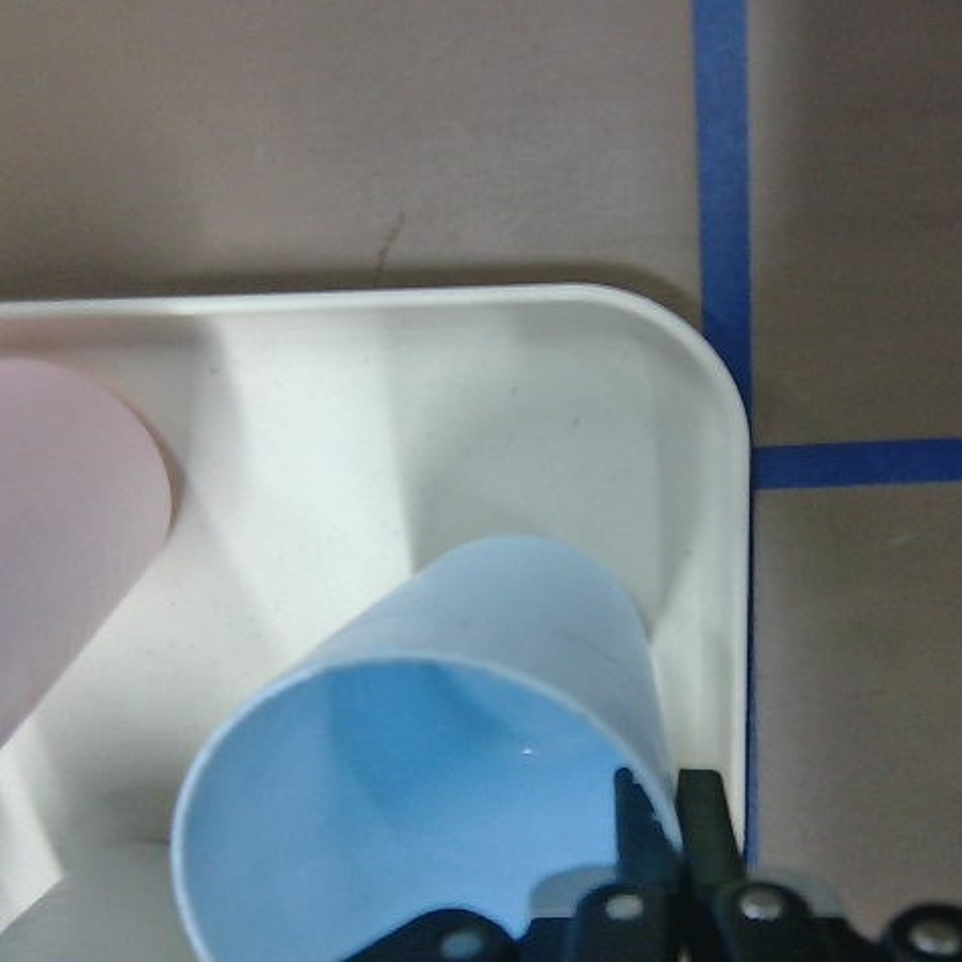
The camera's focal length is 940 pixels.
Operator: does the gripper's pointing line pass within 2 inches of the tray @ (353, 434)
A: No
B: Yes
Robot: A
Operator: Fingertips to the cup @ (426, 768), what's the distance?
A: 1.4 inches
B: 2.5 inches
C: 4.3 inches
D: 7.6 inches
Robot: B
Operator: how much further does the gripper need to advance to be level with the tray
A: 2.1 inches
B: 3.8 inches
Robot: A
